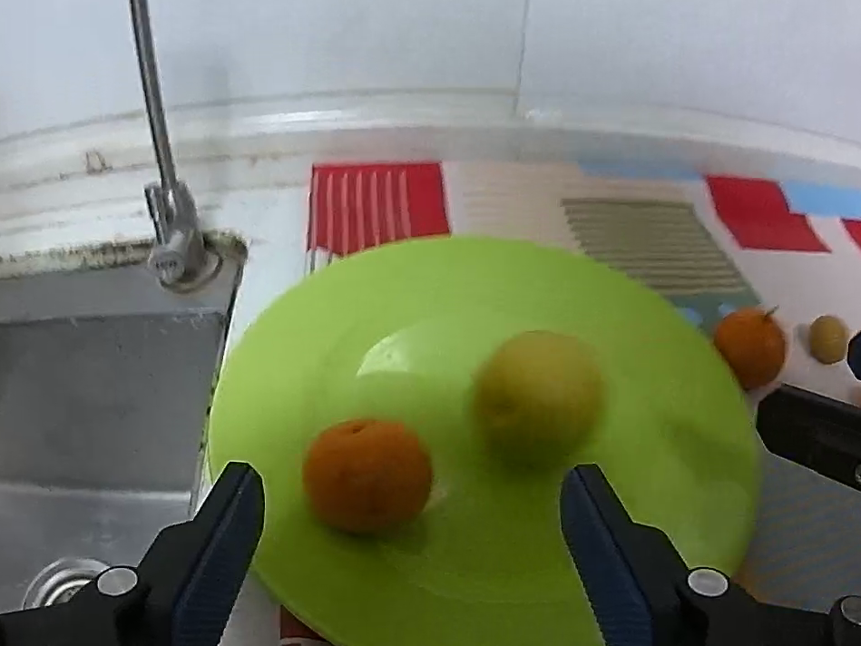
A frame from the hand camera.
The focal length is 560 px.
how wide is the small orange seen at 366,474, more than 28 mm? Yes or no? Yes.
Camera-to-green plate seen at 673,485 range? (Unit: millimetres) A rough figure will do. Approximately 193 mm.
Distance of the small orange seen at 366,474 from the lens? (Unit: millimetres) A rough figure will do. Approximately 163 mm.
